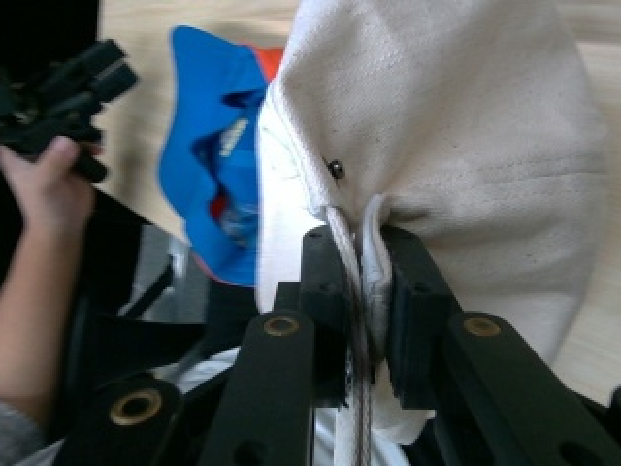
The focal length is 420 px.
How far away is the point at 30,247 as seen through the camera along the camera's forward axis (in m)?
0.434

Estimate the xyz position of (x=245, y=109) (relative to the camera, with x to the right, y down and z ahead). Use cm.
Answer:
(-4.8, -9.2, 31.5)

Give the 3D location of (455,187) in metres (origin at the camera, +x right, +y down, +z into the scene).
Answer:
(0.036, -0.011, 0.104)

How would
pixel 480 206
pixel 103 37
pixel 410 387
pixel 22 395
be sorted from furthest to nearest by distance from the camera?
pixel 103 37, pixel 22 395, pixel 480 206, pixel 410 387

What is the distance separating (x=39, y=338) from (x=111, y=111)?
271 mm

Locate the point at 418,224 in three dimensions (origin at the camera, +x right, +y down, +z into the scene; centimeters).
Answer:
(2.7, -0.2, 10.5)

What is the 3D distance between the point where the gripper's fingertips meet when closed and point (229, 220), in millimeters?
244

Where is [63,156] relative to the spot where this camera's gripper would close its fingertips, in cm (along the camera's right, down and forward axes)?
(-24.2, -8.0, 28.4)

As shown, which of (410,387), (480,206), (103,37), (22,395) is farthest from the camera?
(103,37)

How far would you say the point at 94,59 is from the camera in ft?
1.332

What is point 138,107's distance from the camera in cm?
47.6

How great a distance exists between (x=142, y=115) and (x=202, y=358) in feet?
1.005

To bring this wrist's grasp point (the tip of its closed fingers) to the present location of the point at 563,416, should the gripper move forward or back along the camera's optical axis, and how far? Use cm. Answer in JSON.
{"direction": "back", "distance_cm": 6.0}

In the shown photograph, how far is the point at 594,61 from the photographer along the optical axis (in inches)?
7.71

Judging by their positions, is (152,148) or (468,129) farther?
(152,148)

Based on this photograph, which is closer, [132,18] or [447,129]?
[447,129]

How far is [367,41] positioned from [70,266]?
0.458m

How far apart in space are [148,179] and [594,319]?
433mm

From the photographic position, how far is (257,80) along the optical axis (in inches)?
11.30

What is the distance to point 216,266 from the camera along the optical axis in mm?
345

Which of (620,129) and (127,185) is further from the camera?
(127,185)

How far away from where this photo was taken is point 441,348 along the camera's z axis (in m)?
0.075

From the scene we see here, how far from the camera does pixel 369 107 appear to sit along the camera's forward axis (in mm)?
98

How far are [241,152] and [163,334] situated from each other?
0.379 metres

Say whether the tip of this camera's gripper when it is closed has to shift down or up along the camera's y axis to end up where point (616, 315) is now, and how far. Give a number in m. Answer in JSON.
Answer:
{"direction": "down", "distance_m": 0.032}

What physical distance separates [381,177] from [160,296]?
155.8 centimetres

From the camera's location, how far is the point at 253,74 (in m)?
0.288
